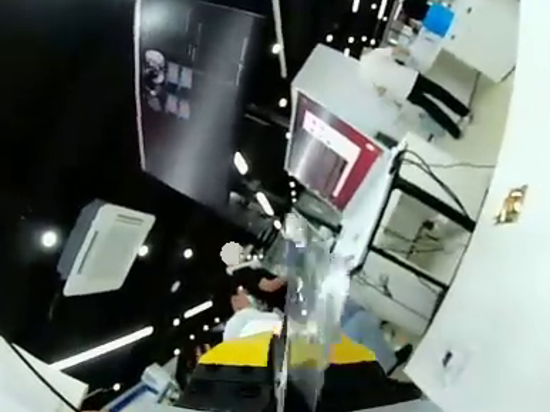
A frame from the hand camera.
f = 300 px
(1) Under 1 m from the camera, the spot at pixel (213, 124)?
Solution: Yes
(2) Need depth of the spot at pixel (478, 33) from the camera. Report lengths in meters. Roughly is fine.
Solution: 1.91 m
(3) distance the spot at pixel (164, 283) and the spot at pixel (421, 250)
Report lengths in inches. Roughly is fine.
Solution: 148 in
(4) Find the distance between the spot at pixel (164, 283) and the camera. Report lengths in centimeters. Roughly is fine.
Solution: 442 cm
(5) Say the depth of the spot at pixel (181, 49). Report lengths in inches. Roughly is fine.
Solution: 24 in
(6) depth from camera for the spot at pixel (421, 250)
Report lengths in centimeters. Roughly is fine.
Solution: 226 cm
